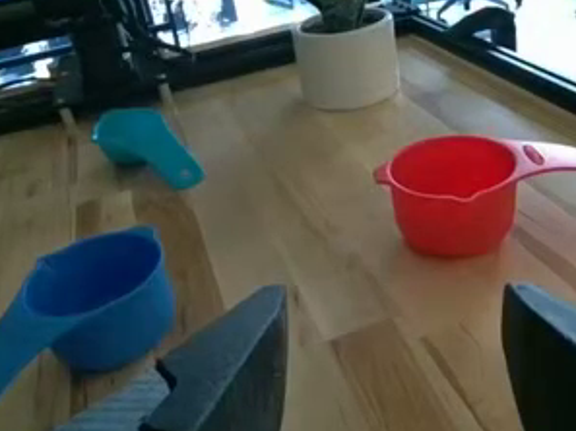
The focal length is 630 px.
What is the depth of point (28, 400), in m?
0.325
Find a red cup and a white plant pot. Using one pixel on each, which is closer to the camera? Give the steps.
Red cup: at (454, 173), depth ≈ 40.4 cm
White plant pot: at (346, 61), depth ≈ 58.2 cm
Depths: 40.4 < 58.2
Answer: red cup
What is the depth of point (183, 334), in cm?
35.4
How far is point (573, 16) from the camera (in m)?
3.617
